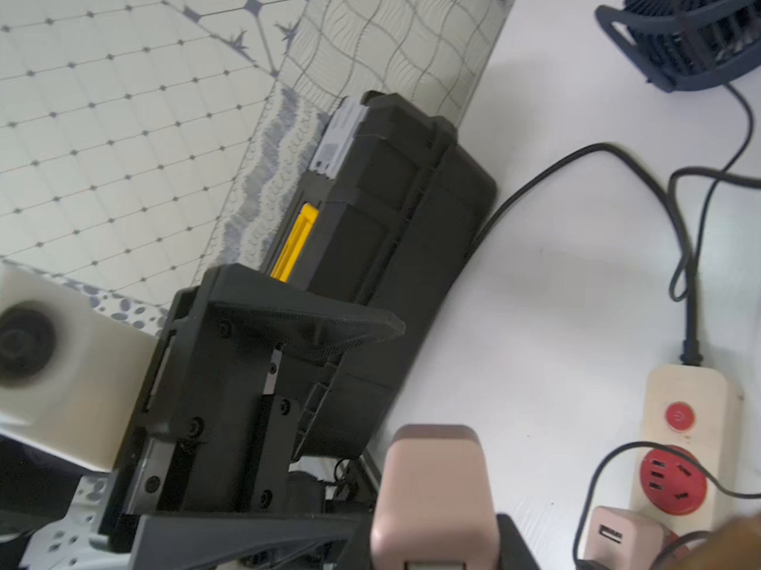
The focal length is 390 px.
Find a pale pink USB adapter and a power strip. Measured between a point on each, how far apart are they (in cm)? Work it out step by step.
Pale pink USB adapter: at (433, 538), depth ≈ 7.1 cm
Power strip: at (691, 408), depth ≈ 24.6 cm
Difference across the image ≈ 16.3 cm
Depth difference = 24.6 - 7.1 = 17.5 cm
Straight-line distance = √(difference across the image² + depth difference²) = √(16.3² + 17.5²) = 23.9 cm
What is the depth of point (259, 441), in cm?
16.9
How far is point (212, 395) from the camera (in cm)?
15.9
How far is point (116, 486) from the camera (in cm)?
14.1
